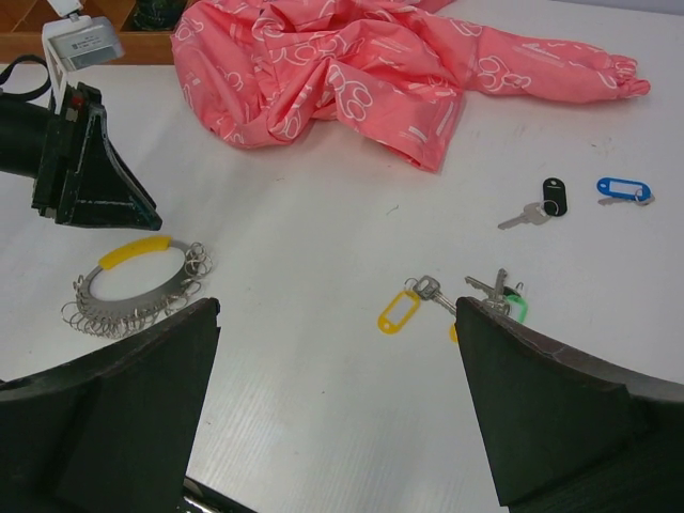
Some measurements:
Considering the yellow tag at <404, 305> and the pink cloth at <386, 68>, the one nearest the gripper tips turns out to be the yellow tag.
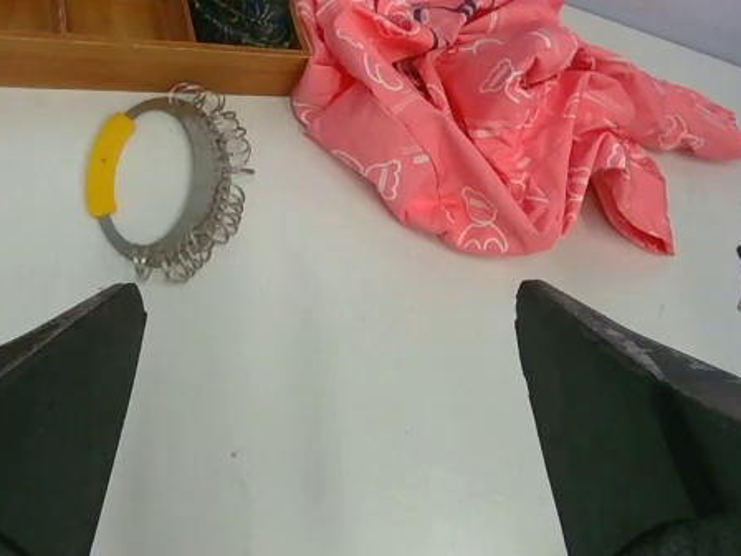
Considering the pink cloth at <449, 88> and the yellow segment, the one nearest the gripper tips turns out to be the yellow segment.
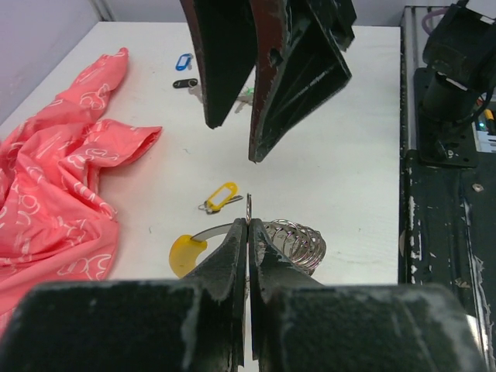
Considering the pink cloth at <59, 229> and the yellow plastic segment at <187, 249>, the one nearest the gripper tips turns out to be the yellow plastic segment.
